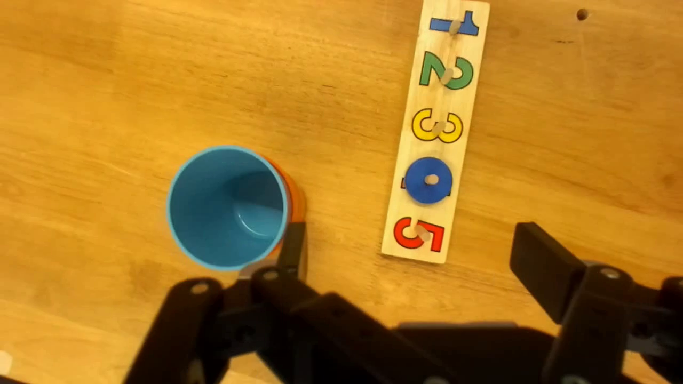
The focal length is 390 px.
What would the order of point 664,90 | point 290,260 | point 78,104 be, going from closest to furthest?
point 290,260, point 664,90, point 78,104

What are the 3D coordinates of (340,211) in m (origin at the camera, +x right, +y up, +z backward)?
(-0.002, -0.015, -0.341)

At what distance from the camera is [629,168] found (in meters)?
0.32

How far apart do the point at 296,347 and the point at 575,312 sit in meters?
0.07

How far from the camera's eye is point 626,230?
0.32m

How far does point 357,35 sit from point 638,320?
0.29 m

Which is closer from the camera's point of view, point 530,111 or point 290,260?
point 290,260

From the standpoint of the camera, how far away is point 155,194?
1.175ft

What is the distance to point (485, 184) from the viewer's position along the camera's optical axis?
329 millimetres

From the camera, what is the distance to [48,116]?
0.37 m

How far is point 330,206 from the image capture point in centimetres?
34.2

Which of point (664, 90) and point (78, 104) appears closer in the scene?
point (664, 90)

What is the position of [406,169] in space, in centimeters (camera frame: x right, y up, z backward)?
(5.3, 2.0, -32.6)

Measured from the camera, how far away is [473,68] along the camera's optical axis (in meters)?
0.32

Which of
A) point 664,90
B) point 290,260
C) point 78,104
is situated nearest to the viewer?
point 290,260

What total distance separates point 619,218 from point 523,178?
3.22 inches

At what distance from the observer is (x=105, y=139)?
0.36 metres

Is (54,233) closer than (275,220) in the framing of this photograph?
No

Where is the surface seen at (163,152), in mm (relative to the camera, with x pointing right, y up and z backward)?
(-164, 37, -357)

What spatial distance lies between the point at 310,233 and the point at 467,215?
0.14 meters

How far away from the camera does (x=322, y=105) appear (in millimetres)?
341

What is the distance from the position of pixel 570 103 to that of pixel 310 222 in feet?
0.78

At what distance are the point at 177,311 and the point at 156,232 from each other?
293mm
